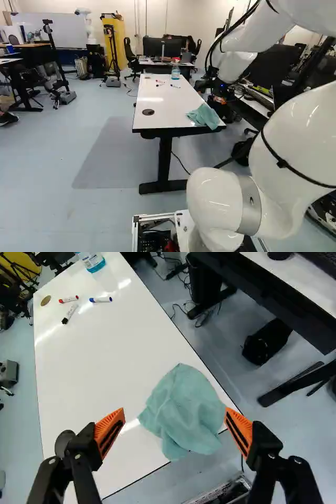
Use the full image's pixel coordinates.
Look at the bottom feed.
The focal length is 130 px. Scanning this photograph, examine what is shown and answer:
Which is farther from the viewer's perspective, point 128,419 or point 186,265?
point 186,265

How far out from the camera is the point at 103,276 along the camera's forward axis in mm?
621

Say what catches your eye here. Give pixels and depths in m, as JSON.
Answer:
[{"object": "spray bottle", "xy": [91, 259], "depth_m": 0.605}, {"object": "towel", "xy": [184, 408], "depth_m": 0.275}]

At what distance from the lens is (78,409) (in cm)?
39.9

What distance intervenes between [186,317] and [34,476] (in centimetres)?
234.6

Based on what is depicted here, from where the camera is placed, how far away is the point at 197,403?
0.896 feet

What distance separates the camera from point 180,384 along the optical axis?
30.5 centimetres

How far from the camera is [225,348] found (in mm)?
1208

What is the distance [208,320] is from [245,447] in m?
1.458

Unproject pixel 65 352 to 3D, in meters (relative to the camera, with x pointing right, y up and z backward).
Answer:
(-0.440, 0.125, -0.505)

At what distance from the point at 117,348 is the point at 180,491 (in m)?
1.085

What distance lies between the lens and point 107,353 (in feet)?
1.488

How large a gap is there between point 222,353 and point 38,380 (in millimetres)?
1264

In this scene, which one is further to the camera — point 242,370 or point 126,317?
point 242,370

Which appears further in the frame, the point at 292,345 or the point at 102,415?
the point at 292,345

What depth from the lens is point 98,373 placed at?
43.3 cm

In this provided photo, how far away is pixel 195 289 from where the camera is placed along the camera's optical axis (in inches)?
48.85

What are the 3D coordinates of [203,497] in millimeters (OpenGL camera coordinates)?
(215, -796, -857)
